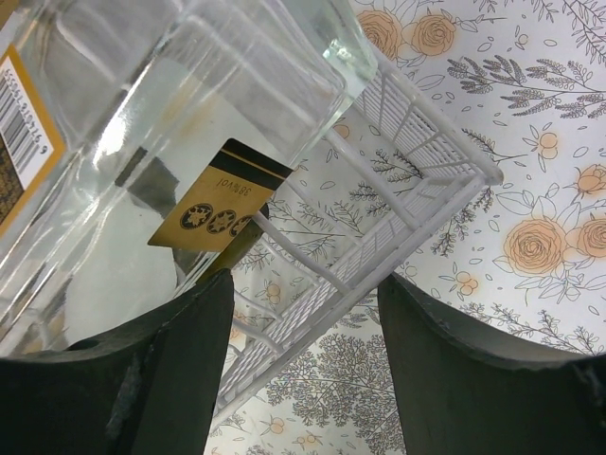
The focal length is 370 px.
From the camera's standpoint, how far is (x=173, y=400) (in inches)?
3.37

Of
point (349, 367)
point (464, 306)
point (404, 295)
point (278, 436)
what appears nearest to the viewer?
point (404, 295)

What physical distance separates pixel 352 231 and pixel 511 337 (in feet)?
0.65

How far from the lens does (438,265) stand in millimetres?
269

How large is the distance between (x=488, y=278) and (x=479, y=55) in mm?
153

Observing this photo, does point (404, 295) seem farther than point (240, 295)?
No

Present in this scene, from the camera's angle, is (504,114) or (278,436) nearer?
(504,114)

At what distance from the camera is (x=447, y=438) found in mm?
78

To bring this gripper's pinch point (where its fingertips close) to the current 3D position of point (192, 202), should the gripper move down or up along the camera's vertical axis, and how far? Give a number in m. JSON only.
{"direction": "up", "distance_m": 0.026}

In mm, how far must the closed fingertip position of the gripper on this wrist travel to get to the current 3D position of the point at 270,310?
144

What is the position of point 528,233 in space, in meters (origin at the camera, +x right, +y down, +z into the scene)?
(0.154, 0.001, 0.255)

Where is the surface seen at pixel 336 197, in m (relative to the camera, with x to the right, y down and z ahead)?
(0.022, -0.025, 0.275)

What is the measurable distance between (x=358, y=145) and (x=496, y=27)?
0.12 meters

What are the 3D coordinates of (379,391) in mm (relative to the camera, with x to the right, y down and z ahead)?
(57, 126, 291)

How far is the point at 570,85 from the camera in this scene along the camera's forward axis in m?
0.24

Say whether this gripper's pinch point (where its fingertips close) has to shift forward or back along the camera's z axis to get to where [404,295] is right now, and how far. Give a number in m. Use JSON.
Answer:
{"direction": "back", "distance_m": 0.038}

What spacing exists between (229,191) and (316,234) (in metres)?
0.19

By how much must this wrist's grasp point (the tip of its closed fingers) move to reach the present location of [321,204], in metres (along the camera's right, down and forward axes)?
(0.013, -0.040, 0.129)

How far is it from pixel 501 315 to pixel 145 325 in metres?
0.26

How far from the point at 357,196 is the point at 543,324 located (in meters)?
0.16

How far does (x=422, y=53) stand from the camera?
0.25 m

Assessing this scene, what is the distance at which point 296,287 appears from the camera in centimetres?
29.1

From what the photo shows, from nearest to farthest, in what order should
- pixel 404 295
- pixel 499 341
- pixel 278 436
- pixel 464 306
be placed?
pixel 499 341
pixel 404 295
pixel 464 306
pixel 278 436

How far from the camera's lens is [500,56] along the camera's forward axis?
0.795ft

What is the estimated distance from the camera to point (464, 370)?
0.222ft

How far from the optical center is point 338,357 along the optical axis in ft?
0.96
